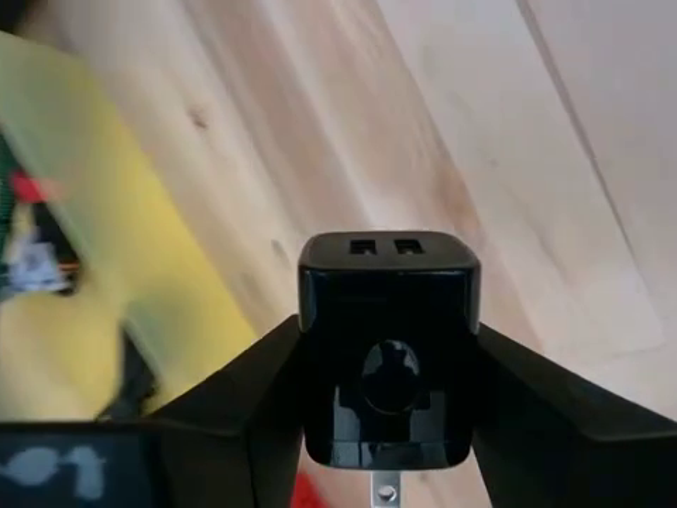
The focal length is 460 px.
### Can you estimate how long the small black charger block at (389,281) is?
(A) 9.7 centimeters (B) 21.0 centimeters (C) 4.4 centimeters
(C)

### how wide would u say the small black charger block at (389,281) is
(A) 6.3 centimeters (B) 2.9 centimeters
(B)

